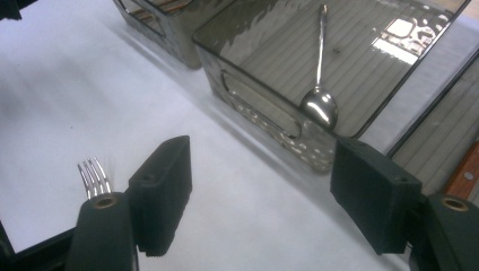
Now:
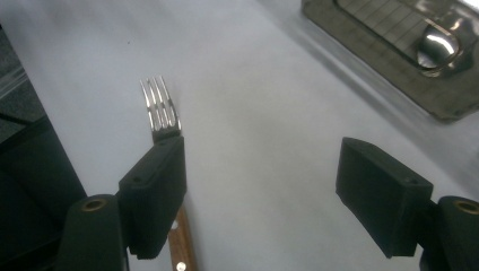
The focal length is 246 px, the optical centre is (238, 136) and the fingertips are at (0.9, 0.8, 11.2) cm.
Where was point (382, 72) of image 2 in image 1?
[275, 137]
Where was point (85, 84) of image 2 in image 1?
[30, 168]
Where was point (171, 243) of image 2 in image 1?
out of view
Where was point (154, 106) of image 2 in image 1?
[92, 185]
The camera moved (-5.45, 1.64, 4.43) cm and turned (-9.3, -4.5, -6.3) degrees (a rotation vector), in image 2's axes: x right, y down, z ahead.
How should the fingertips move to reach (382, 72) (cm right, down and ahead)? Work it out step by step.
In image 1: (275, 137)
Lens distortion: small
Corrected for the turn = (275, 137) rotated by (9.3, 4.5, 6.3) degrees = (297, 102)
Parallax in x = 297 - 382 = -85 px
Pixels from centre = 297 - 238 = 59 px
Depth = (focal length * move right - pixels from centre * move ahead) / parallax = (246 * (-5.45) - 59 * 4.43) / (-85) = (-1340.7 - 261.37) / (-85) = -1602.07 / (-85) = 18.8 cm
Right of the camera = (x - centre x) * depth / focal length = (382 - 238) * 18.8 / 246 = 11.0 cm
Down from the camera = (y - centre y) * depth / focal length = (72 - 136) * 18.8 / 246 = -4.9 cm
From the fingertips = (right, down, depth) - fingertips = (11.0, -4.9, 18.8) - (0.9, 0.8, 11.2) = (10.1, -5.7, 7.6) cm
Would the fingertips close on that exact spot? no
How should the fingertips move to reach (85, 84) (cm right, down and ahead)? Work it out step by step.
In image 1: (30, 168)
Lens distortion: small
Corrected for the turn = (30, 168) rotated by (9.3, 4.5, 6.3) degrees = (61, 107)
Parallax in x = 61 - 85 = -24 px
Pixels from centre = 61 - 238 = -177 px
Depth = (focal length * move right - pixels from centre * move ahead) / parallax = (246 * (-5.45) - (-177) * 4.43) / (-24) = (-1340.7 - (-784.11)) / (-24) = -556.59 / (-24) = 23.2 cm
Right of the camera ≈ -14.6 cm
Down from the camera ≈ -5.0 cm
From the fingertips = (right, down, depth) - fingertips = (-14.6, -5.0, 23.2) - (0.9, 0.8, 11.2) = (-15.5, -5.8, 12.0) cm
Would the fingertips close on that exact spot? no
